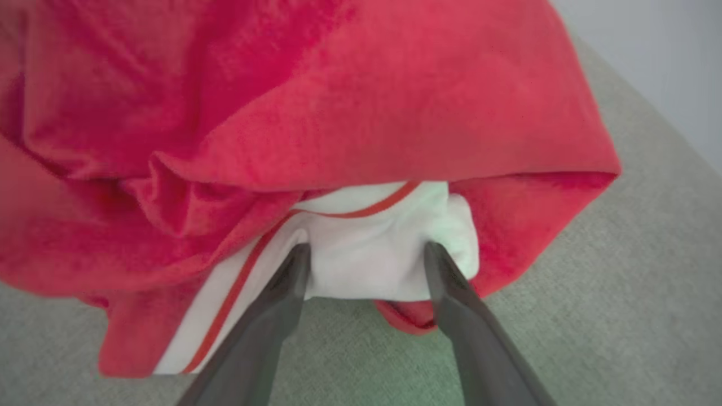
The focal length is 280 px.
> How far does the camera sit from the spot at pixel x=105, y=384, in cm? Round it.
approximately 10 centimeters
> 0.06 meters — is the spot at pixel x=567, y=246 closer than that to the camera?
no
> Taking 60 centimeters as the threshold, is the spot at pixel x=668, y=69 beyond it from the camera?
no
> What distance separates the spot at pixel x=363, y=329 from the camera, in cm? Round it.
approximately 11 centimeters
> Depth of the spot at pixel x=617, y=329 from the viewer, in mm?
approximately 135 millimeters
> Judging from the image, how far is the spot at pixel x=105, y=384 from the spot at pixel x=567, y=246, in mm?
approximately 215 millimeters
